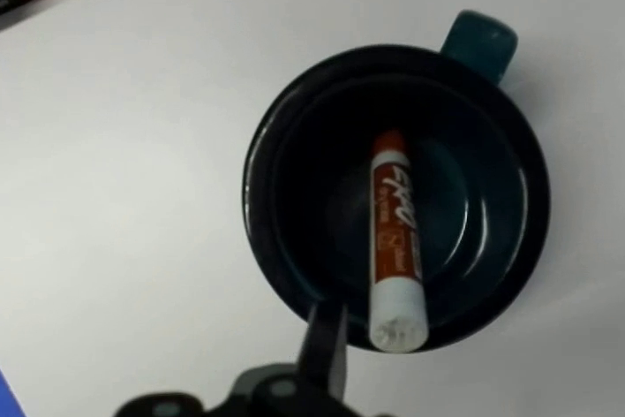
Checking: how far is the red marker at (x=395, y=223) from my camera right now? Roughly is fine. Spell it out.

Twenty-one centimetres.

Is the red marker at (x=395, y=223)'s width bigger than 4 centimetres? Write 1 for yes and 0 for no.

0

